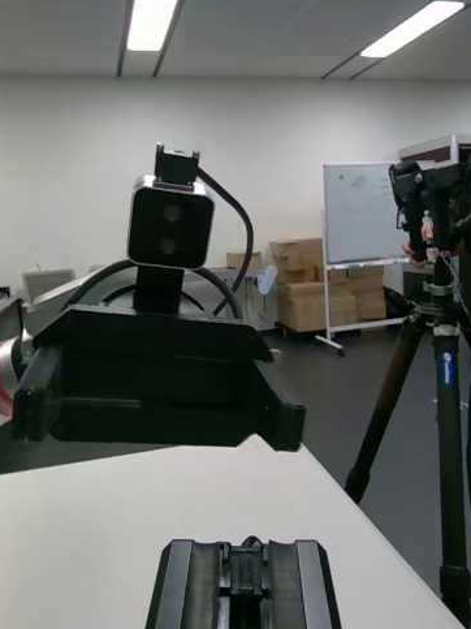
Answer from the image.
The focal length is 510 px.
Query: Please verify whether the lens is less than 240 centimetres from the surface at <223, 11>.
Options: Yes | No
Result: No
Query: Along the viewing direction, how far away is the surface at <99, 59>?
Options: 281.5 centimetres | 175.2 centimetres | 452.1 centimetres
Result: 452.1 centimetres
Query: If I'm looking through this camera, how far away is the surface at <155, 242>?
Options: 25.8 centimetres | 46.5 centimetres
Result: 25.8 centimetres
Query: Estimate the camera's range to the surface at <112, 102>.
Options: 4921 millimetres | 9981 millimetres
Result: 4921 millimetres
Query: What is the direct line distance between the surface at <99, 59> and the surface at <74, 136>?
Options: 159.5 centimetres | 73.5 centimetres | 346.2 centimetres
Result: 73.5 centimetres
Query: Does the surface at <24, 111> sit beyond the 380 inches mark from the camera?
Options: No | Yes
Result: No
